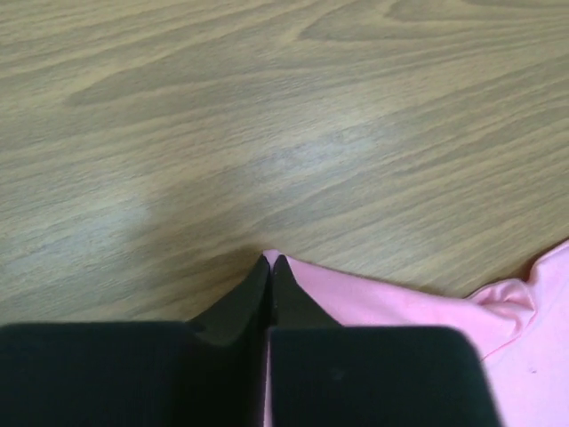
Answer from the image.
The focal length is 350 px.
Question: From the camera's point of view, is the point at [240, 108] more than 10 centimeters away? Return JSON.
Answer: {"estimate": true}

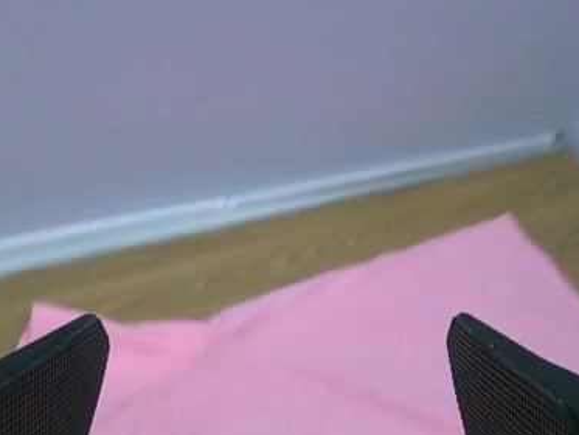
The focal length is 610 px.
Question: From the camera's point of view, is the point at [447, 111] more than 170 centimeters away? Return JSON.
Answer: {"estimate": false}

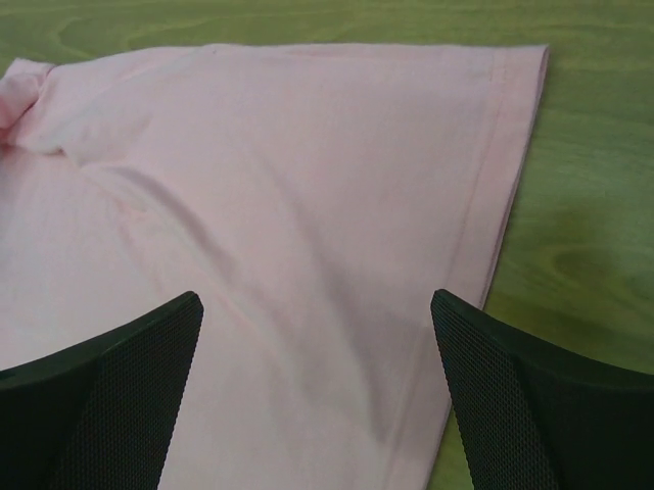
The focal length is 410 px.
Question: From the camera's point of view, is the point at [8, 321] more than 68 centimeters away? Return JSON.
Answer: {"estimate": false}

